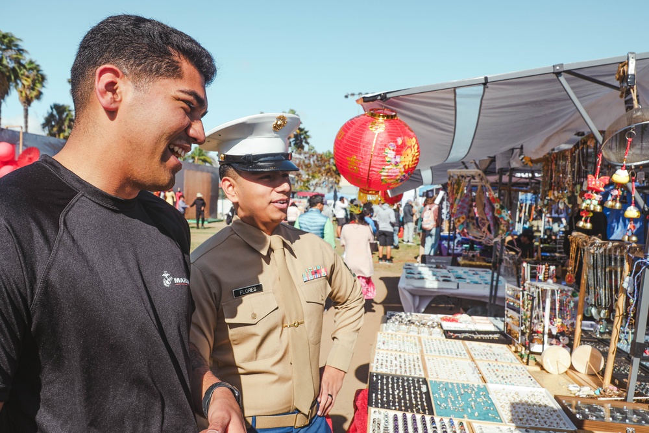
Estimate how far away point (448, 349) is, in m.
3.33
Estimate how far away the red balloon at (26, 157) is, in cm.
361.5
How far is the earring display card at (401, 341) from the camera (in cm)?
341.2
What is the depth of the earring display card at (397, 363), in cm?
299.4
